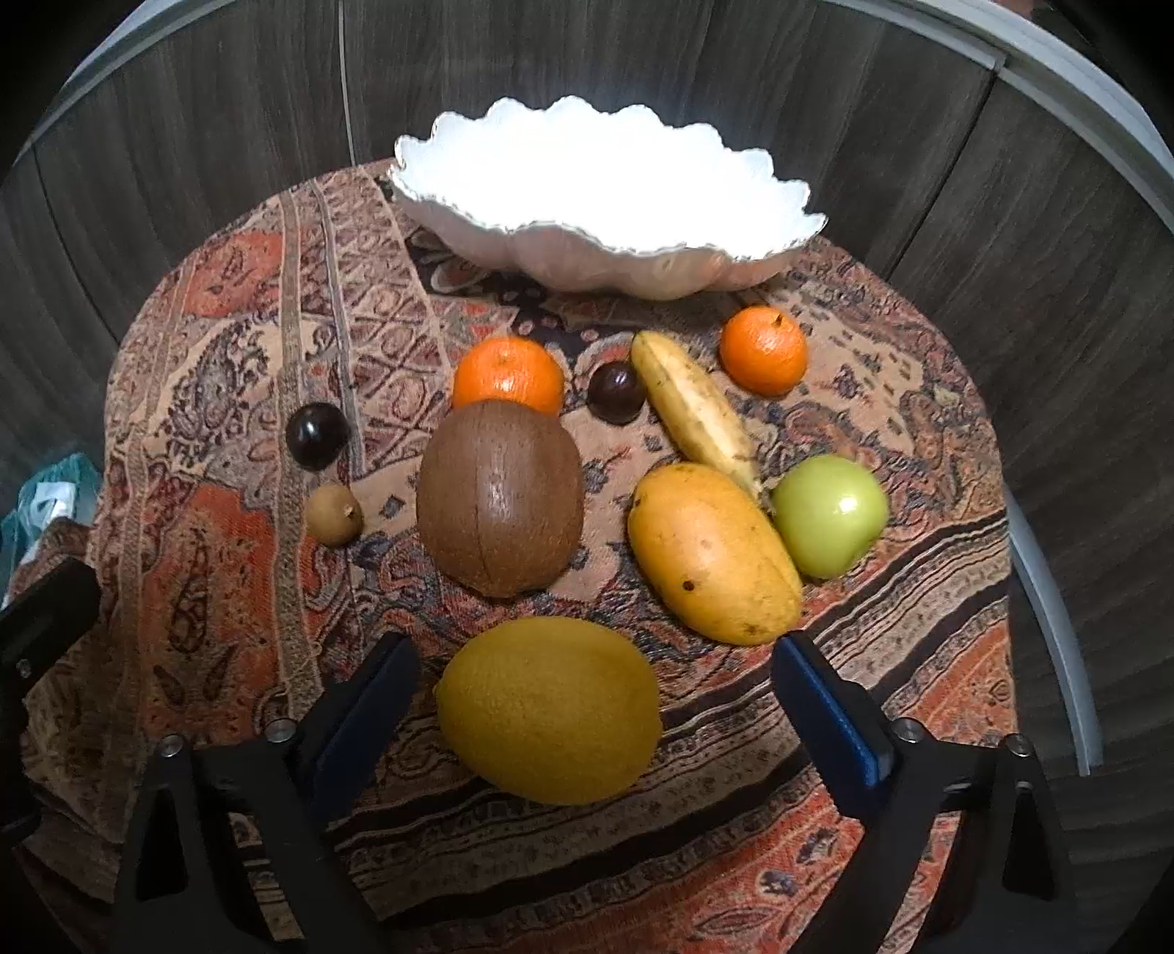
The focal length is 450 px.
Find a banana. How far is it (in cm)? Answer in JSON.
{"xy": [703, 425], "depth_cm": 17.7}
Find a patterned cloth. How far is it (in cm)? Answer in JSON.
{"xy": [323, 296], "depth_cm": 22.2}
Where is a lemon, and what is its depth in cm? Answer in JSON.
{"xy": [548, 707], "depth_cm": 9.8}
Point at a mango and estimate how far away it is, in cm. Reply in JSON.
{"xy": [711, 555], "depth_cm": 14.1}
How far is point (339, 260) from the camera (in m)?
0.240
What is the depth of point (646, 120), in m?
0.295
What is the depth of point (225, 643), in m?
0.128
